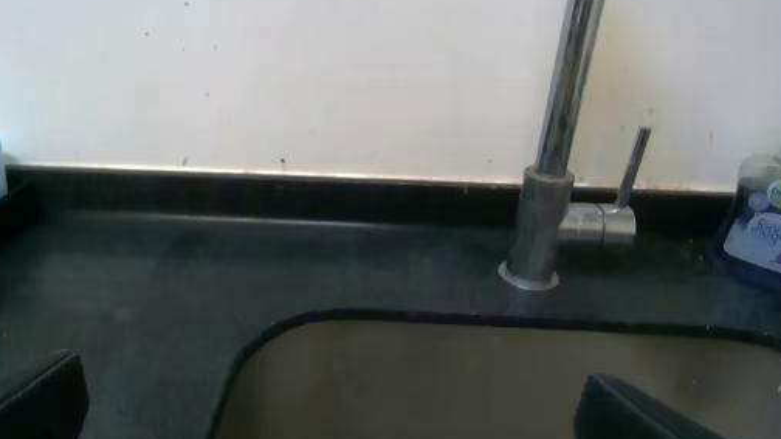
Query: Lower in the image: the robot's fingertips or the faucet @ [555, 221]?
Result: the robot's fingertips
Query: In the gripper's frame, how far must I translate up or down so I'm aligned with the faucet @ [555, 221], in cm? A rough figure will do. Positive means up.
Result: -12
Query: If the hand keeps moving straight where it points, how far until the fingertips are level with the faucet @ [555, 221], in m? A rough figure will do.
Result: 0.28
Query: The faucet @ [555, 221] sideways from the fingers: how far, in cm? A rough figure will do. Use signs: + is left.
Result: -17
